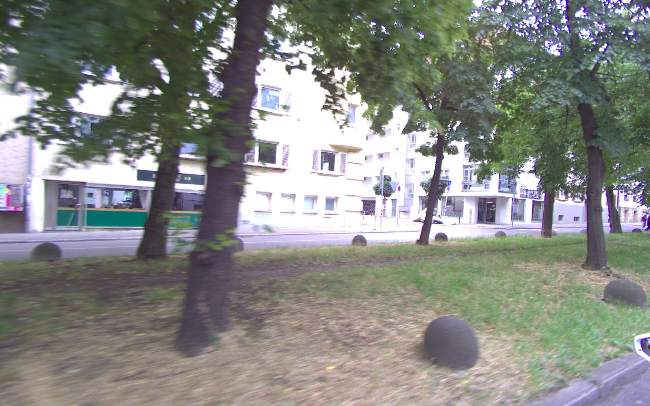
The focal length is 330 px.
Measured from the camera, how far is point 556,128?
11.2 m

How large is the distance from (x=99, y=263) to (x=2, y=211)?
38.7ft

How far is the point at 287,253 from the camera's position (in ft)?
26.0

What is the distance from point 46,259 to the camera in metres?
6.41

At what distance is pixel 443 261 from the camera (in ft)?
23.1

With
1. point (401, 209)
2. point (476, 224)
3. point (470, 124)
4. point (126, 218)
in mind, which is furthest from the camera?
point (401, 209)

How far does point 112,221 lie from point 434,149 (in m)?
14.1

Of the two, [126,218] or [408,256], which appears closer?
[408,256]

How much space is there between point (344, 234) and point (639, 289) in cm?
1155

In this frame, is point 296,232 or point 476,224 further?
point 476,224

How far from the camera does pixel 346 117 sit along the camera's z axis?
4427mm

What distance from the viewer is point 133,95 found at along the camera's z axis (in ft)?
9.71

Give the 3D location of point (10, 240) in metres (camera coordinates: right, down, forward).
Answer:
(-10.90, 1.14, 11.47)

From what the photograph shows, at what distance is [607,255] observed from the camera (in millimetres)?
8279

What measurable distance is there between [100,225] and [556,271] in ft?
55.3

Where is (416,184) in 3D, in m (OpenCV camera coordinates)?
(9.80, -2.19, 36.60)

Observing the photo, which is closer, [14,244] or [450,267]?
[450,267]

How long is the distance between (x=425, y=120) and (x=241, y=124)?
7.04 feet

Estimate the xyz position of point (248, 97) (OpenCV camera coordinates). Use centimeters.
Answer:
(-70, -92, 294)

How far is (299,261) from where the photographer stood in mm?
7056

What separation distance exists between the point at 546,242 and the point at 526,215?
23.7 meters

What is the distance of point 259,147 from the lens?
2890 millimetres

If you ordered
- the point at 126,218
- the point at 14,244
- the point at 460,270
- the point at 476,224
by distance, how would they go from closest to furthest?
1. the point at 460,270
2. the point at 14,244
3. the point at 126,218
4. the point at 476,224
